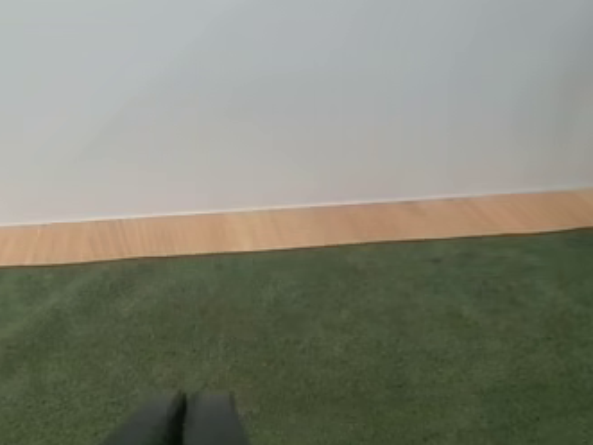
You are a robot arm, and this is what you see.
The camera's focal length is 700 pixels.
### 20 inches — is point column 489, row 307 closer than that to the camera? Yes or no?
Yes

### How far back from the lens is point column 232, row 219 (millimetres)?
Approximately 488 millimetres

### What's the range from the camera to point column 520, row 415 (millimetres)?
Approximately 318 millimetres

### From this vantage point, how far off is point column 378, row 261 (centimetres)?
Approximately 43.5 centimetres

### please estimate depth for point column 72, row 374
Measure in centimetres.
Approximately 33.3 centimetres

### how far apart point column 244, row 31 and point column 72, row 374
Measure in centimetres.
Approximately 23.1 centimetres

